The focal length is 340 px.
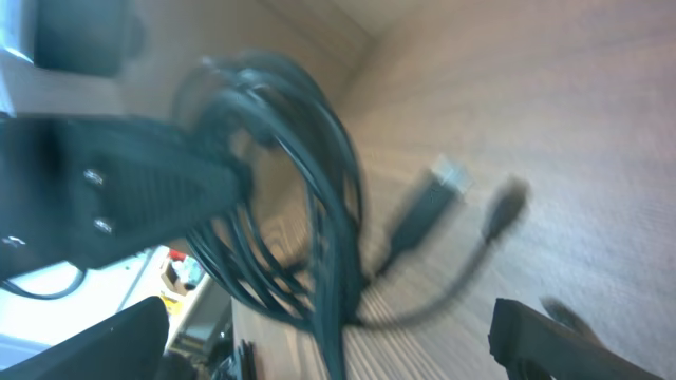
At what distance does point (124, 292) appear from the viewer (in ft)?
7.188

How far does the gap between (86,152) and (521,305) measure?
0.159 m

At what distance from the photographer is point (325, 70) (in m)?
0.930

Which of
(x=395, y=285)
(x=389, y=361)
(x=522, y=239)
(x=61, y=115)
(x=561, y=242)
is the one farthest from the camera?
(x=395, y=285)

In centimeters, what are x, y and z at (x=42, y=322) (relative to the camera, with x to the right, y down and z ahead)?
(-176.3, 80.6, 205.1)

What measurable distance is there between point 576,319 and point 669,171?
0.098m

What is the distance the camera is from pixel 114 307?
85.71 inches

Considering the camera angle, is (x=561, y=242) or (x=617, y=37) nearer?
(x=561, y=242)

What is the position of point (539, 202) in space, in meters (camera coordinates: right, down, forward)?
(0.151, 0.010, 0.251)

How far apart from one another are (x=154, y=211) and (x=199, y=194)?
21 mm

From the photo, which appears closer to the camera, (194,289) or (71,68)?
(71,68)

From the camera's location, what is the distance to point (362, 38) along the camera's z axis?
94.0 cm

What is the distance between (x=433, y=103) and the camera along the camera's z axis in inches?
18.28

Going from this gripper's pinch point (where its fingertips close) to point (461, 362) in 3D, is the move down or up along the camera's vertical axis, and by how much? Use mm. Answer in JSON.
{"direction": "down", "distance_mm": 87}

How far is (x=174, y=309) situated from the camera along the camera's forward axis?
6.717ft

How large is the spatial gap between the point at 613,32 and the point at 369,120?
0.402 m

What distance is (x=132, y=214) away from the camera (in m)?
0.137

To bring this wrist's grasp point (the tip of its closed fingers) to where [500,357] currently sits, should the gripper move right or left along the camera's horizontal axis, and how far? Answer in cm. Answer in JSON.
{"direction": "right", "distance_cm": 4.6}

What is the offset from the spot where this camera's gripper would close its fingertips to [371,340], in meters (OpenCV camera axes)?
(0.036, 0.112, 0.237)

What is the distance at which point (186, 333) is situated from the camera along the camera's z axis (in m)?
2.057

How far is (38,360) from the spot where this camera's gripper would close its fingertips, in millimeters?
63

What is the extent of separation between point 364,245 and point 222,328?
205.3 centimetres

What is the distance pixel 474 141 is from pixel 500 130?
0.094 feet

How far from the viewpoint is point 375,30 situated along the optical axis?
909mm

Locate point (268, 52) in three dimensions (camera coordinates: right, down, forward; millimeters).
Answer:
(-171, -358, 891)

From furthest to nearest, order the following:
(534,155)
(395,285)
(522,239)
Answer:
(395,285), (534,155), (522,239)

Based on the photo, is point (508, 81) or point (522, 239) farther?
point (508, 81)
